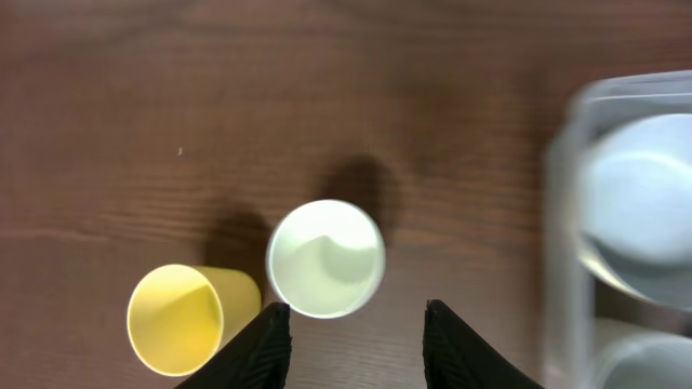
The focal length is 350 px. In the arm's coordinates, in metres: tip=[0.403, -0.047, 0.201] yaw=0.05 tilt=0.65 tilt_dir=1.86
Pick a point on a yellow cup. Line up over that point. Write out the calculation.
Yellow cup: at (196, 303)
Spot straight below the gripper: (392, 276)
Gap right in the image ≈ -0.169 m
Gap up in the image ≈ -0.025 m
Image right, in the arm's axes = (cos(yaw), sin(yaw)) = (cos(0.05), sin(0.05)) = (0.999, 0.050)
Image up, in the arm's axes = (-sin(yaw), cos(yaw)) = (-0.050, 0.999)
Move = gap right · image right + gap up · image up = -0.169 · (0.999, 0.050) + (-0.025) · (-0.050, 0.999) = (-0.168, -0.033) m
Goal = tip + move = (0.403, -0.047) + (-0.168, -0.033) = (0.235, -0.080) m
Distance to move = √((-0.168)² + (-0.033)²) = 0.171 m
Already lined up (within 0.02 m)? 0.171 ≥ 0.02, so no
